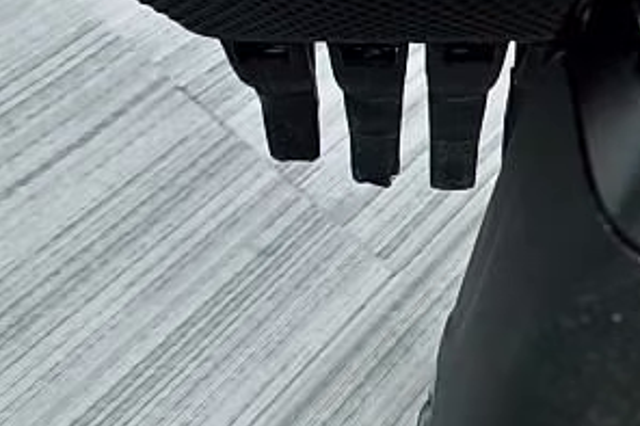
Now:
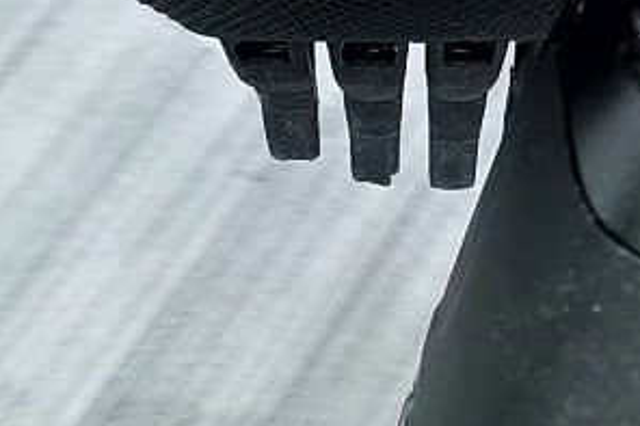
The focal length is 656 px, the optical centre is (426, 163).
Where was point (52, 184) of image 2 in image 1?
[90, 251]
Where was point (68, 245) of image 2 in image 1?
[87, 306]
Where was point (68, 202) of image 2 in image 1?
[99, 268]
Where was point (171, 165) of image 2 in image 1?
[198, 248]
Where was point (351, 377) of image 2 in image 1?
out of view
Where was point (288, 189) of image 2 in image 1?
[299, 284]
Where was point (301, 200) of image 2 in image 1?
[309, 296]
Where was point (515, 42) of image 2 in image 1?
on the gripper
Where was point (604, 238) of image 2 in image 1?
on the gripper
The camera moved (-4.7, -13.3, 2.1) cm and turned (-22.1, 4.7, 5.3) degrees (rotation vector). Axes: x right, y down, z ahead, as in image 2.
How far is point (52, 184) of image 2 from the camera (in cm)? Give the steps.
Match in image 1: (90, 251)
Lens distortion: small
Without the rotation = (90, 251) rotated by (22.1, -4.7, -5.3) degrees = (11, 28)
Disparity in y = 28 - 184 = -156 px
Pixels from centre = 28 - 163 = -135 px
Depth = (focal length * move down - pixels from centre * move ahead) / disparity = (656 * (-13.3) - (-135) * 2.1) / (-156) = (-8724.8 - (-283.5)) / (-156) = -8441.3 / (-156) = 54.1 cm
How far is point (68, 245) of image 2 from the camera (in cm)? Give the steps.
Match in image 1: (87, 306)
Lens distortion: small
Without the rotation = (87, 306) rotated by (22.1, -4.7, -5.3) degrees = (26, 85)
Disparity in y = 85 - 245 = -160 px
Pixels from centre = 85 - 163 = -78 px
Depth = (focal length * move down - pixels from centre * move ahead) / disparity = (656 * (-13.3) - (-78) * 2.1) / (-160) = (-8724.8 - (-163.8)) / (-160) = -8561 / (-160) = 53.5 cm
